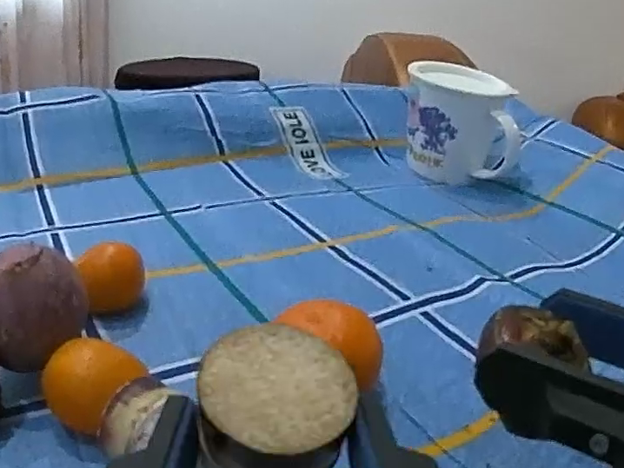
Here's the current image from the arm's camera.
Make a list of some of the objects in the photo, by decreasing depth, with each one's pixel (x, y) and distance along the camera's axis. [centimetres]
white mug: [456, 113]; 42.4 cm
orange fruit: [113, 276]; 24.3 cm
orange fruit: [345, 326]; 20.0 cm
orange fruit: [80, 379]; 17.0 cm

